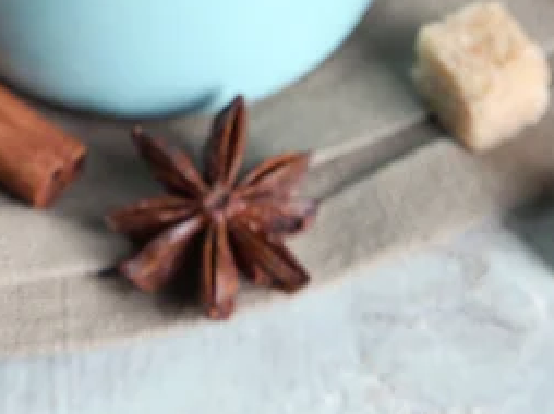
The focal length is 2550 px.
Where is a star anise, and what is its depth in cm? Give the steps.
Location: (217, 216)
Edges: (114, 229), (310, 201)
Apparent size = sqrt((310 - 114)^2 + (229 - 201)^2) = 198 px
True size ≈ 2.9 cm
Depth = focal length * true size / apparent size = 2550 * 2.9 / 198 = 37.3 cm
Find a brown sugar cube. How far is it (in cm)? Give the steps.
Location: (480, 75)
Edges: (450, 16), (515, 134)
Apparent size = sqrt((515 - 450)^2 + (134 - 16)^2) = 135 px
True size ≈ 2.1 cm
Depth = focal length * true size / apparent size = 2550 * 2.1 / 135 = 39.7 cm
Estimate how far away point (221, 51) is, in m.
0.39
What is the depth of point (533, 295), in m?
0.38
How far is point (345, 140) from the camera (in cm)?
39.6
